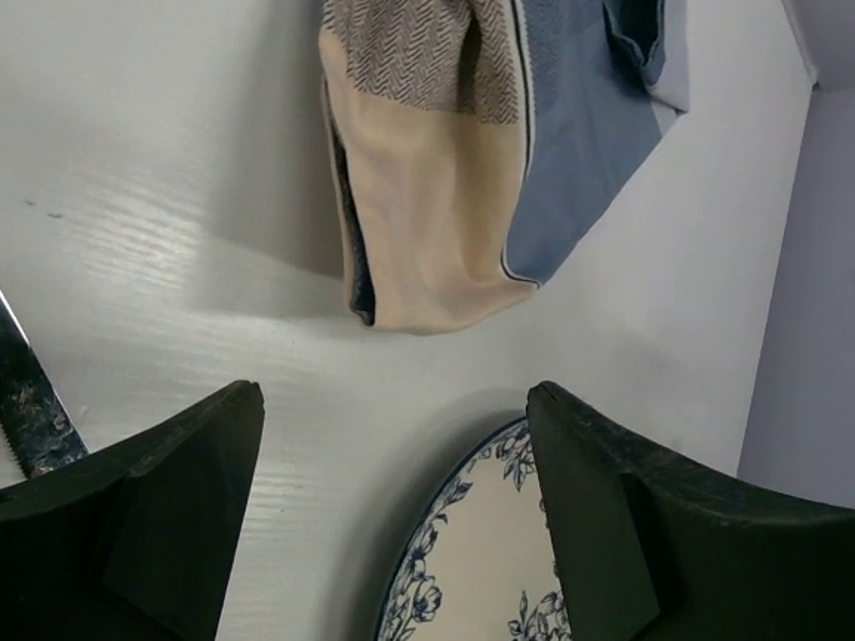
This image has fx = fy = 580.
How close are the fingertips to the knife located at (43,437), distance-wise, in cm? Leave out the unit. 10.7
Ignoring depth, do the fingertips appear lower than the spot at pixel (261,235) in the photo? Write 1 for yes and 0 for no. 1
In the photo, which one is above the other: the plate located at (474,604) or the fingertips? the fingertips
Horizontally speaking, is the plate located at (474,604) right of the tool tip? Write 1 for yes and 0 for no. 1
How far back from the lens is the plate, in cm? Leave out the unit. 32.4
